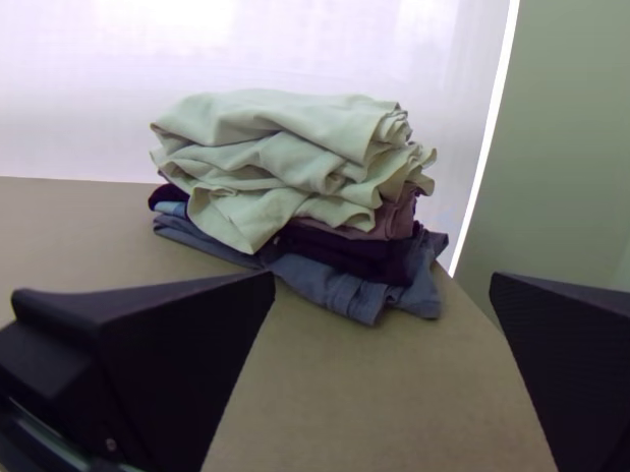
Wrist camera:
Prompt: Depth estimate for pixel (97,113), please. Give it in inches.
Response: Somewhere near 20.4 in.

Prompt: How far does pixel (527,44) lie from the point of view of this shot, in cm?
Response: 56.9 cm.

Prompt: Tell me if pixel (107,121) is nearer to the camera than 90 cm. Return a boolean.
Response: True

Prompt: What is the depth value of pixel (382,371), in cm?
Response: It's 24.7 cm away.

